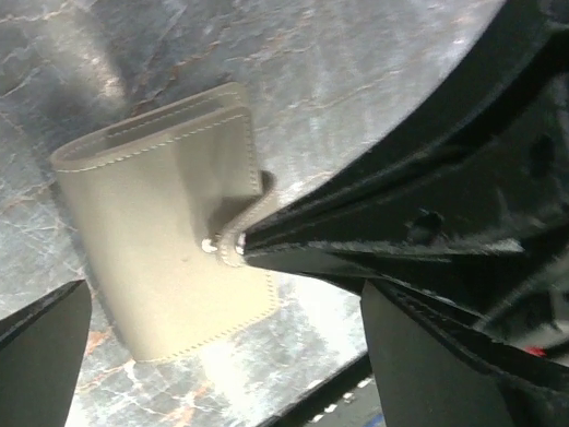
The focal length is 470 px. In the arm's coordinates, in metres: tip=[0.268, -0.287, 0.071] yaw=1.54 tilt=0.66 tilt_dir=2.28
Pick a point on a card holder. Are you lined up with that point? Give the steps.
Card holder: at (164, 182)
Where the gripper would land if it went straight down: (167, 236)
Offset right in the picture ≈ -0.001 m
Offset up in the picture ≈ 0.022 m
Picture right, in the arm's axes = (cos(yaw), sin(yaw)) = (cos(1.54), sin(1.54)) = (0.031, 1.000)
Picture up, in the arm's axes = (-sin(yaw), cos(yaw)) = (-1.000, 0.031)
Move = offset right × picture right + offset up × picture up = -0.001 × (0.031, 1.000) + 0.022 × (-1.000, 0.031) = (-0.022, 0.000) m
New position = tip + move = (0.268, -0.287) + (-0.022, 0.000) = (0.246, -0.287) m
Length of the move = √((-0.022)² + 0.000²) = 0.022 m
Lined up (within 0.02 m)? 0.022 ≥ 0.02, so no
